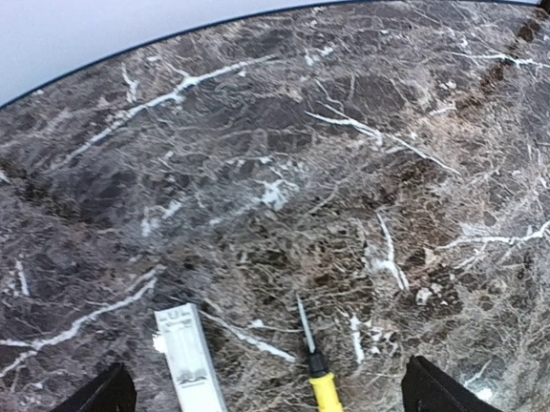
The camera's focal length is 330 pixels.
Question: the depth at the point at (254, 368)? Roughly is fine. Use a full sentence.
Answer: In this image, the depth of the point at (254, 368) is roughly 0.24m.

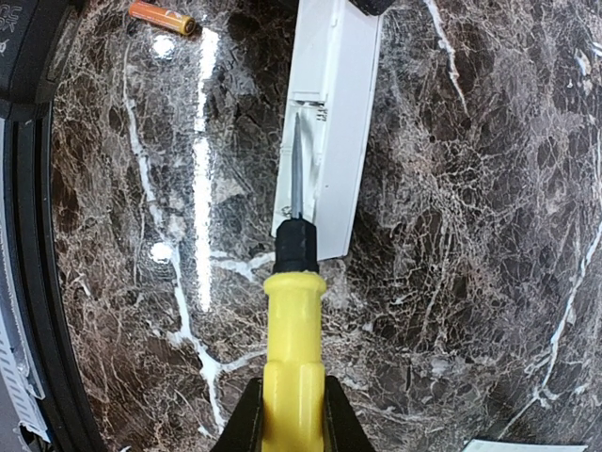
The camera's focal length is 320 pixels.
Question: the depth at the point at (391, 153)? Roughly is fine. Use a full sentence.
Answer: In this image, the depth of the point at (391, 153) is roughly 0.14m.

